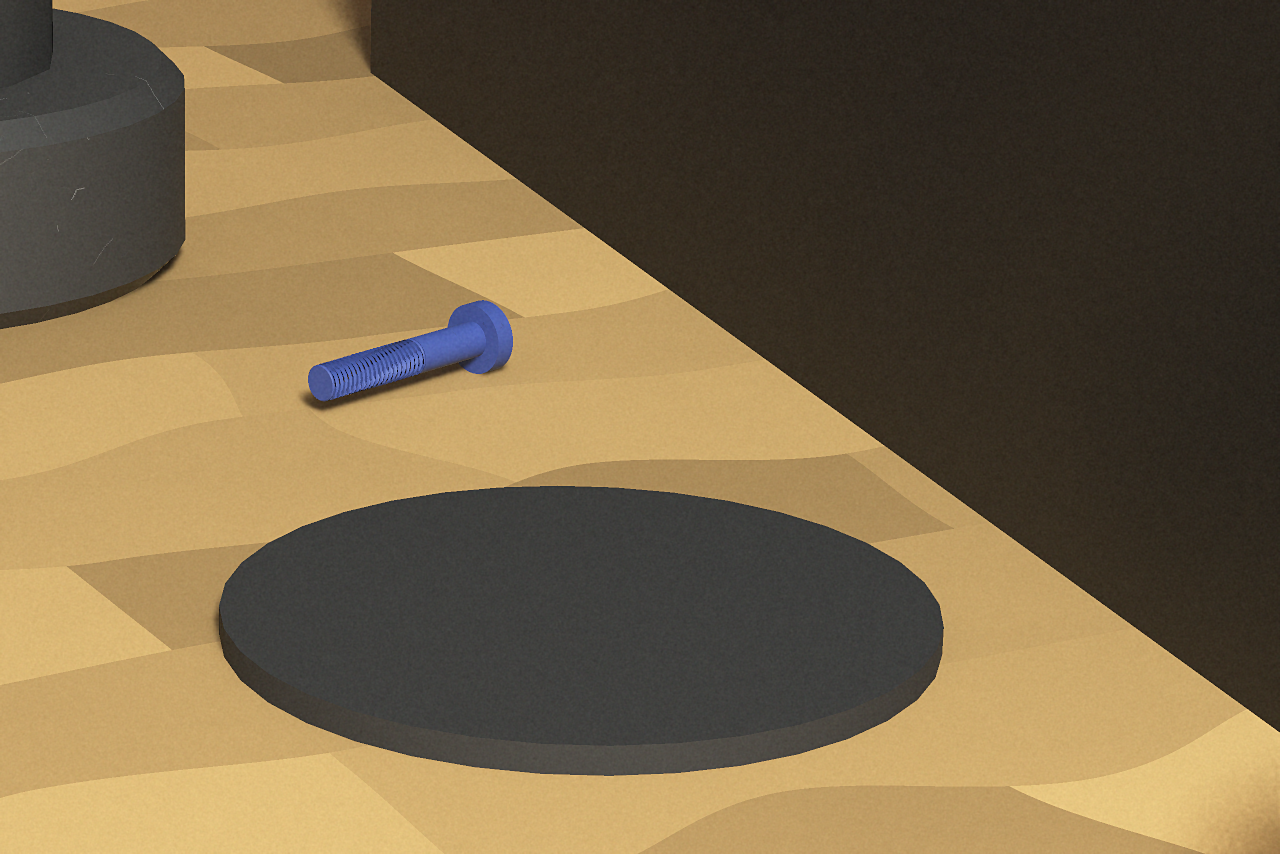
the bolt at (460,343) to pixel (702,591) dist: 10.7 centimetres.
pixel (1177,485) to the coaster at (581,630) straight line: 8.1 centimetres.
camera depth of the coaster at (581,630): 54.1 centimetres.
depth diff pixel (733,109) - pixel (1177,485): 12.9 centimetres.
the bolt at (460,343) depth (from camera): 65.1 centimetres.
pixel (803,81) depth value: 64.7 centimetres.
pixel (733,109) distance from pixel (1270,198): 17.2 centimetres.
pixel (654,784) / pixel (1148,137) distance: 11.3 centimetres.
